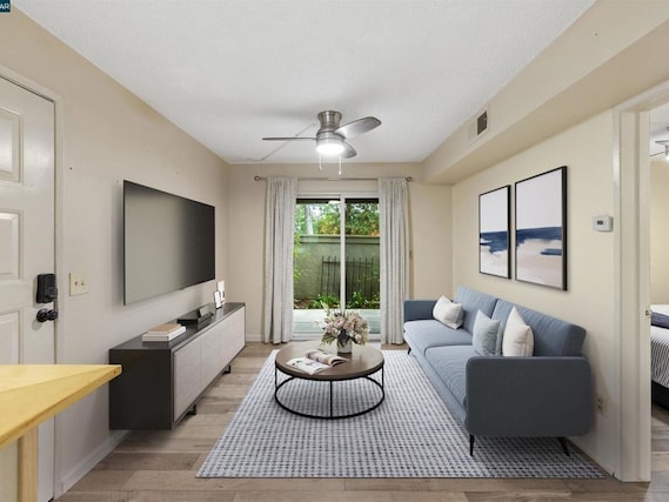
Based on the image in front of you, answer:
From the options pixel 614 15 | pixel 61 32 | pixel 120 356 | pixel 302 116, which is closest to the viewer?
pixel 614 15

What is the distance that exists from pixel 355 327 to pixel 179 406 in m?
1.46

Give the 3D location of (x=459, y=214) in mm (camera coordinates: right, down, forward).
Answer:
(1686, -492, 4562)

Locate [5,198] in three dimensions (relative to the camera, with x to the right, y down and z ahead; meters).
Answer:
(-1.57, -0.25, 1.64)

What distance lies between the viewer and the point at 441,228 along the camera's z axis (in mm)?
4747

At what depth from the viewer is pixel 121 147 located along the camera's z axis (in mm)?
2476

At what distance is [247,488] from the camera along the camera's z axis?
1943mm

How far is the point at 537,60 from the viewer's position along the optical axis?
2.06 meters

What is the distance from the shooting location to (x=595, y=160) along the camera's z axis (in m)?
2.18

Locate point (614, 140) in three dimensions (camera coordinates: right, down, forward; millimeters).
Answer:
(1680, -663, 2019)

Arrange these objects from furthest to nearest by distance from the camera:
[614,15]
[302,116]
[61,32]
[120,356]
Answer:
[302,116] > [120,356] > [61,32] > [614,15]

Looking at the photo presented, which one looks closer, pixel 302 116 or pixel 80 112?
pixel 80 112

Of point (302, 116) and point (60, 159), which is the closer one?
point (60, 159)

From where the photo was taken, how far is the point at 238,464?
2.13 m

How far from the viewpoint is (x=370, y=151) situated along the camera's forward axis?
163 inches

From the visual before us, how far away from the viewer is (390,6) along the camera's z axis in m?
1.65

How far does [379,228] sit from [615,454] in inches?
132

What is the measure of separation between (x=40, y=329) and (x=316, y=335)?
3454mm

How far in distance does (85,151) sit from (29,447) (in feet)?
6.40

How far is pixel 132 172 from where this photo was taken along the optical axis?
259cm

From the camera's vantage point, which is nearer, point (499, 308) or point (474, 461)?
point (474, 461)

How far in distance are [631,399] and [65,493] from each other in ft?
10.8

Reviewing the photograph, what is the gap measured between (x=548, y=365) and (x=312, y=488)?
1582 millimetres
